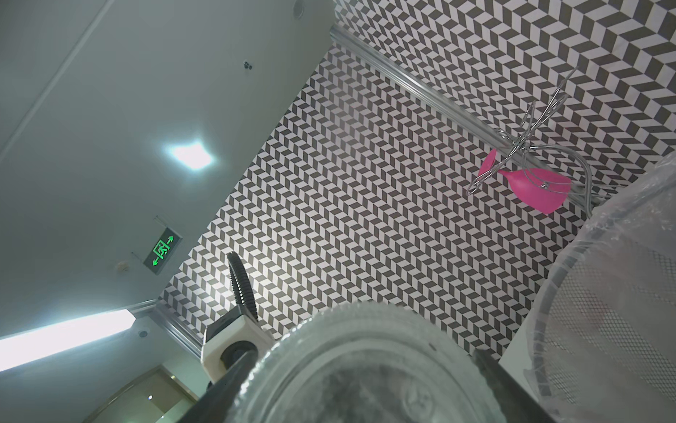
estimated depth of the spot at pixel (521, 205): 68.4 cm.
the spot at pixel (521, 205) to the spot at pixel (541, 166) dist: 12.9 cm.
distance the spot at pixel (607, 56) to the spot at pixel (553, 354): 49.1 cm.
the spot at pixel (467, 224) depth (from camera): 69.8 cm.
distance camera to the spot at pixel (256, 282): 76.6 cm.
